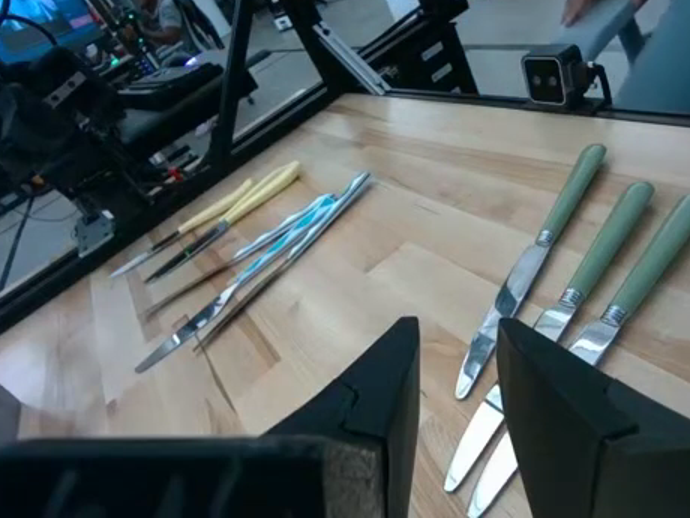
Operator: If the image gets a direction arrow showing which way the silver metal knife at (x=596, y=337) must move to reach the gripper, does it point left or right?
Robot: left
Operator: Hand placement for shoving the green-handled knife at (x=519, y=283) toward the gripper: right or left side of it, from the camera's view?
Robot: right
